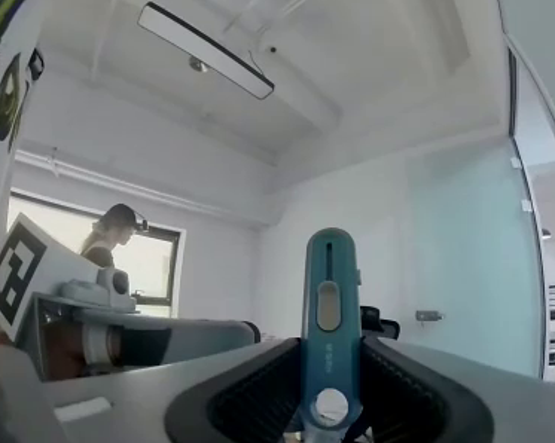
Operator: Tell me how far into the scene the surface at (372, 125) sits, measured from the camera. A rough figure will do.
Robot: 220 centimeters
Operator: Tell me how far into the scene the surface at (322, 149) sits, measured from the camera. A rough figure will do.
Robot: 272 centimeters
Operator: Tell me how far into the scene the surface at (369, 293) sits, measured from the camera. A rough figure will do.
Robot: 176 centimeters
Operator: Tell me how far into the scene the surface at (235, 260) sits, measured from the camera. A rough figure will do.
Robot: 314 centimeters
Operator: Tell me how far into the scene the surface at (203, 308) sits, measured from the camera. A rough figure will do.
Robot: 280 centimeters
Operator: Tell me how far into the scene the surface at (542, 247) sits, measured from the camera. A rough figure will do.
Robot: 80 centimeters
